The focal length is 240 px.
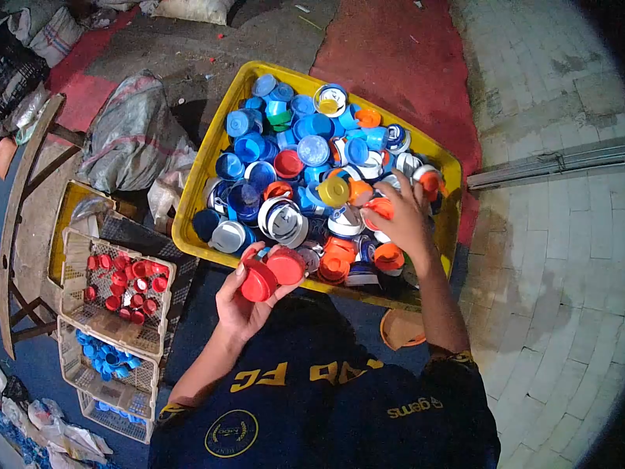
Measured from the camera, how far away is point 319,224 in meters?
0.467

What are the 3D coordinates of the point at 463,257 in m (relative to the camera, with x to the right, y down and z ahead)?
(1.357, 0.199, 1.832)

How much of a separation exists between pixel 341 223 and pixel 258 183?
0.579 feet

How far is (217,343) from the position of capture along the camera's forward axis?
334 mm

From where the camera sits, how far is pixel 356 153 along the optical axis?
1.623ft

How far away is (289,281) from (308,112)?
0.388 m

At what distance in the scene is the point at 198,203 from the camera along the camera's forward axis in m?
0.420

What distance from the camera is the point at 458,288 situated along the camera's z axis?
1.767 m

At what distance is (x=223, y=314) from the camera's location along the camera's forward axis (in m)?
0.328

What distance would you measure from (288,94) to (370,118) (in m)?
0.187

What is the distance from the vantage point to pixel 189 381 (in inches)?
12.56

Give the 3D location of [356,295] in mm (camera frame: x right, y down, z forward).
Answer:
(89, 122, 464)

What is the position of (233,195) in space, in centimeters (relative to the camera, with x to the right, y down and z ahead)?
(-15.2, -7.7, 44.4)

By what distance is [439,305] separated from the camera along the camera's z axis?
1.212 feet

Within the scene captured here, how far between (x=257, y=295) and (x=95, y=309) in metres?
0.914

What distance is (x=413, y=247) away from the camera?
1.283ft
